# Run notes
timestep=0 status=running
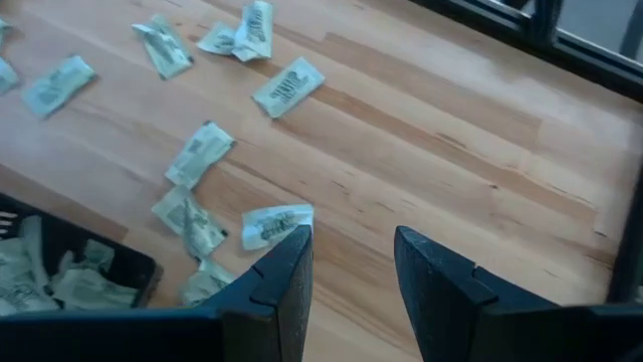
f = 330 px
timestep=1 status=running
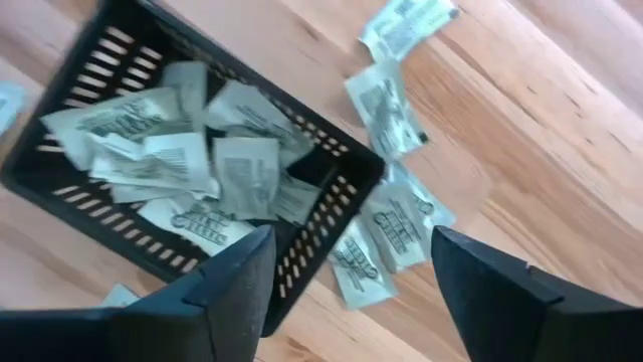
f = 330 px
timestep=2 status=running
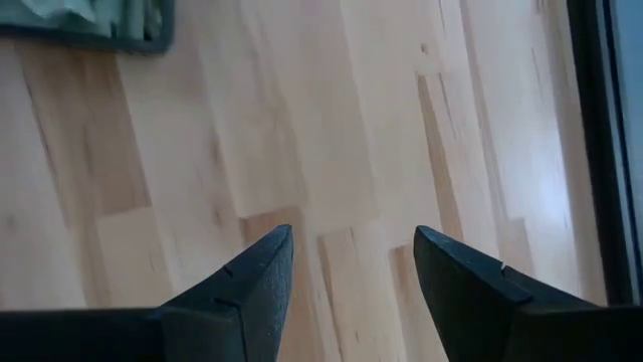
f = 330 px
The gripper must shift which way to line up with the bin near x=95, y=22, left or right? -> Left
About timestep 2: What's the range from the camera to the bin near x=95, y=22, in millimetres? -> 141 millimeters
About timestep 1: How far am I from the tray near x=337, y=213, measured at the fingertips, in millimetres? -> 73 millimeters
